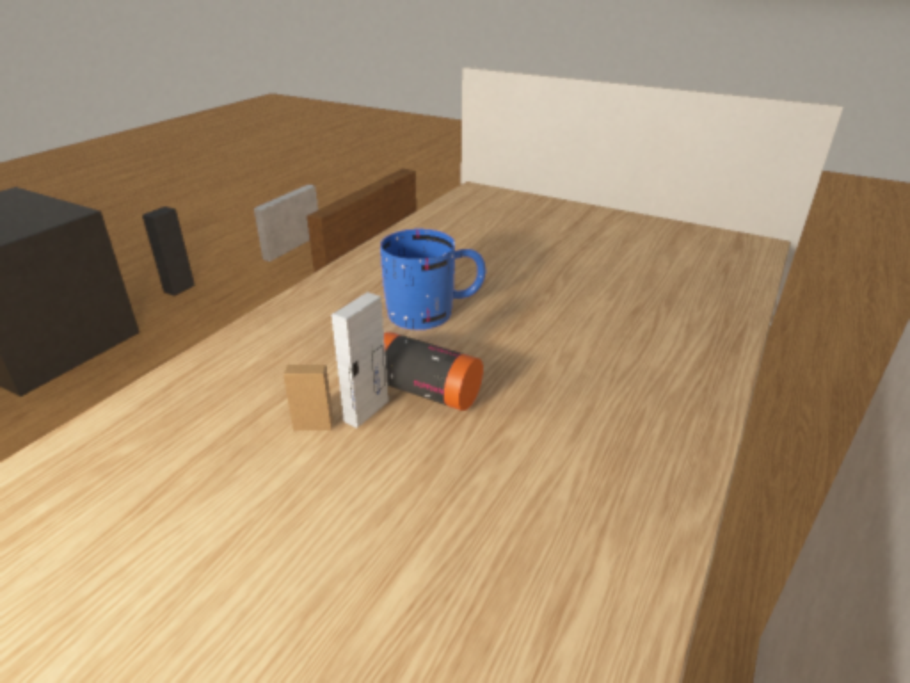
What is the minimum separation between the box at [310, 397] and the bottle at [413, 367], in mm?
roughly 54 mm

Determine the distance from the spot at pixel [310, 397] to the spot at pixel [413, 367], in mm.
roughly 100 mm

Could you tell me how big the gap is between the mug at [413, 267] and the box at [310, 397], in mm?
roughly 171 mm

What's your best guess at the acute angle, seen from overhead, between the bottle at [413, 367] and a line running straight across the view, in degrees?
roughly 28°

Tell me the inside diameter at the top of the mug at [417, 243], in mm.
roughly 83 mm

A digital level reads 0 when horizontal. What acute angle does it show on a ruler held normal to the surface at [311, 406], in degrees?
roughly 0°

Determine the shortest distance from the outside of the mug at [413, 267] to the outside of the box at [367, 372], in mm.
roughly 126 mm

